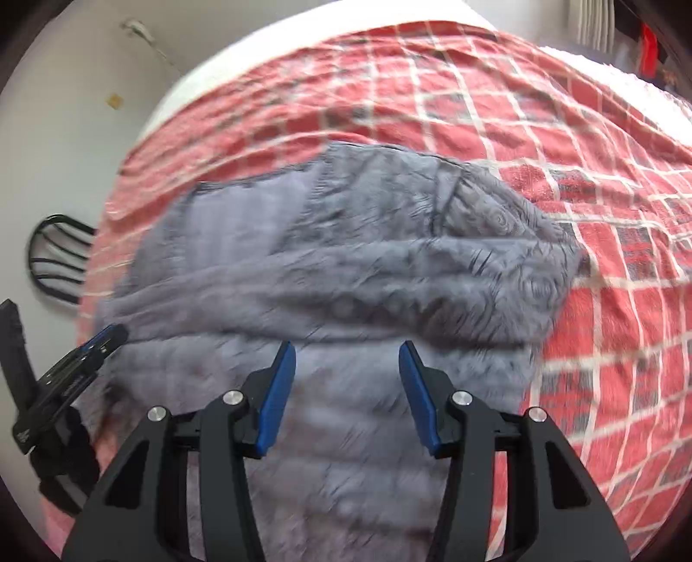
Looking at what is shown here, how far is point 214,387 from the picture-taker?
142mm

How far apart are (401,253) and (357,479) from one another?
13.1 centimetres

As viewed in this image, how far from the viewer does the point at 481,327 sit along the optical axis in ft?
0.382

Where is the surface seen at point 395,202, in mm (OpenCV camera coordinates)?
(30, -50, 158)

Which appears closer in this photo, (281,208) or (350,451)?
(350,451)

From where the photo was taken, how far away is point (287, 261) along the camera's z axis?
0.158m

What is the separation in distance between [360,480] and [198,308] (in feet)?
0.505

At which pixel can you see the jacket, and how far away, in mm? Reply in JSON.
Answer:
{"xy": [347, 268], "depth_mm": 143}

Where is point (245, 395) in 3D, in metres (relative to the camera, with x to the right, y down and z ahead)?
(-0.032, 0.035, 0.074)

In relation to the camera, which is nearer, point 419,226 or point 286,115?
point 419,226

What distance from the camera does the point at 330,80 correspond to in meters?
0.253

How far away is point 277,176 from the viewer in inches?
8.78

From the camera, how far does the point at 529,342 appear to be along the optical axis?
10.9cm

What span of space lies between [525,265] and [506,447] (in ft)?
0.303

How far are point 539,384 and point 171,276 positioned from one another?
322mm

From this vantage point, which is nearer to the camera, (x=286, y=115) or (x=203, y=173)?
(x=286, y=115)

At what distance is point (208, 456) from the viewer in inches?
1.92

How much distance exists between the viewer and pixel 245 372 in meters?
0.139
